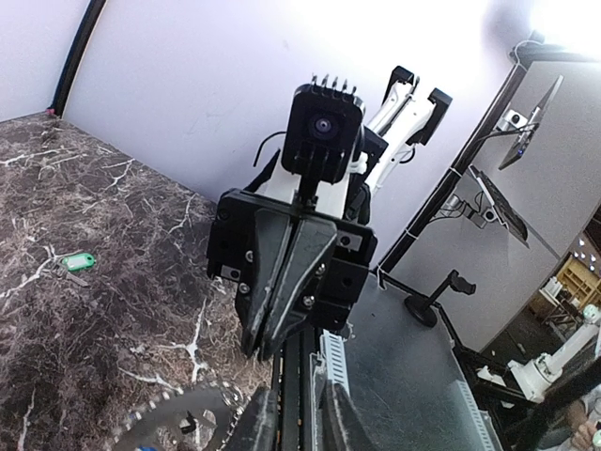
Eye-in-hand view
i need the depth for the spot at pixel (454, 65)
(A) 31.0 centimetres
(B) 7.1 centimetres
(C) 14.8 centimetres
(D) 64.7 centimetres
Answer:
D
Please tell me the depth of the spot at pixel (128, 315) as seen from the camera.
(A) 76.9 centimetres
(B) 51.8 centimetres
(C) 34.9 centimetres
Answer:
C
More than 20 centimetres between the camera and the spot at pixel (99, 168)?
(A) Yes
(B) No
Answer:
A
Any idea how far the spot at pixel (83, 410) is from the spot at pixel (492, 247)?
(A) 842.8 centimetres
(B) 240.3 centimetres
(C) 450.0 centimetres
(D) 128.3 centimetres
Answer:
D
